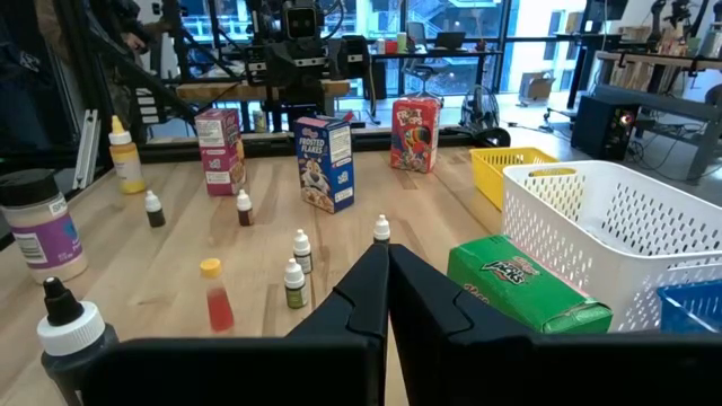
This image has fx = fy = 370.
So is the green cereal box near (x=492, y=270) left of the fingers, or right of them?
right
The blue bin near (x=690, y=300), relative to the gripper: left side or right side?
right
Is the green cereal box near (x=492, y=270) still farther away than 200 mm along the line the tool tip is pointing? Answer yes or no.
No
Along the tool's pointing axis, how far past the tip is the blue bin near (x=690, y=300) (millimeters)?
137
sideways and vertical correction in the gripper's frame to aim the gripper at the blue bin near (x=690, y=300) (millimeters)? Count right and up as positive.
(242, -113)
